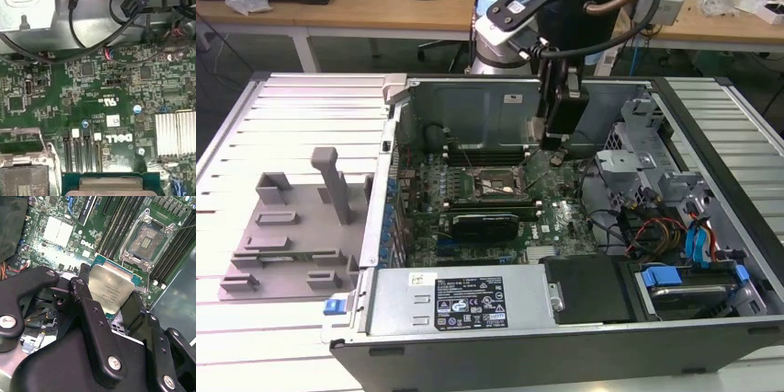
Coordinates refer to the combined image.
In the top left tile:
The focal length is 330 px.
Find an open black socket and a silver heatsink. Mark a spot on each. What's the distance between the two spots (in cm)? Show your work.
Open black socket: at (20, 183), depth ≈ 33.2 cm
Silver heatsink: at (178, 133), depth ≈ 32.6 cm
Difference in the image plane ≈ 16.6 cm
Depth difference = 33.2 - 32.6 = 0.6 cm
Distance = sqrt(difference in the image plane^2 + depth difference^2) = sqrt(16.6^2 + 0.6^2) = 16.6 cm
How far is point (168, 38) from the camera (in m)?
0.322
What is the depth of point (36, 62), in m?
0.330
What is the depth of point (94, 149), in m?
0.332
